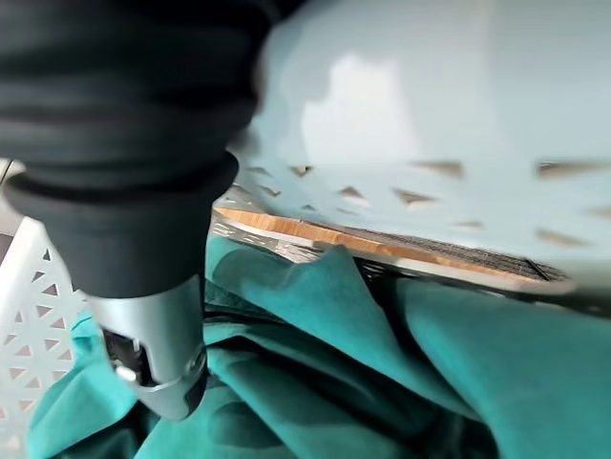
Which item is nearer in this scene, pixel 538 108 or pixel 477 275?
pixel 538 108

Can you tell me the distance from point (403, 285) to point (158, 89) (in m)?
0.071

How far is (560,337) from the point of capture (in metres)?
0.062

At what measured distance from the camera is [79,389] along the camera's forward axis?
12.6cm

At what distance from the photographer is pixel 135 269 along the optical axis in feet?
0.208

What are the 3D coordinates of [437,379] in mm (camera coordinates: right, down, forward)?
(35, 33, 73)

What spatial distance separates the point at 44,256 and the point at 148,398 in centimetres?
10.3

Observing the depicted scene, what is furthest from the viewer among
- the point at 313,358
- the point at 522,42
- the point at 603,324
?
the point at 313,358

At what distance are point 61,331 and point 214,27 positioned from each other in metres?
0.162

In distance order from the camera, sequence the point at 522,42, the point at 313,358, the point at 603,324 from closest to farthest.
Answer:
the point at 522,42 < the point at 603,324 < the point at 313,358

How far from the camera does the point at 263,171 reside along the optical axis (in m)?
0.079

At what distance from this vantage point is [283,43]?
2.18 inches

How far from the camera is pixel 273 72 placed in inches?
2.25

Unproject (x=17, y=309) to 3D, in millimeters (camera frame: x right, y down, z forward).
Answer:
(-123, 30, 135)

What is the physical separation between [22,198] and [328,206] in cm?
6.6

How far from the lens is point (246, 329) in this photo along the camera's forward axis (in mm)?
93

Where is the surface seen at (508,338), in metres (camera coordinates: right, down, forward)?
(0.048, 0.021, 0.066)

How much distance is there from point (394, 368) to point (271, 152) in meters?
0.061

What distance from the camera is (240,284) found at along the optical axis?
9.6 centimetres

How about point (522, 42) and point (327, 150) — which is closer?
point (522, 42)

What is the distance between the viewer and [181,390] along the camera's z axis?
8.1 centimetres

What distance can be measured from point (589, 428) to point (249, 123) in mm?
86

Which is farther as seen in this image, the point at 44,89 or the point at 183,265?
the point at 183,265
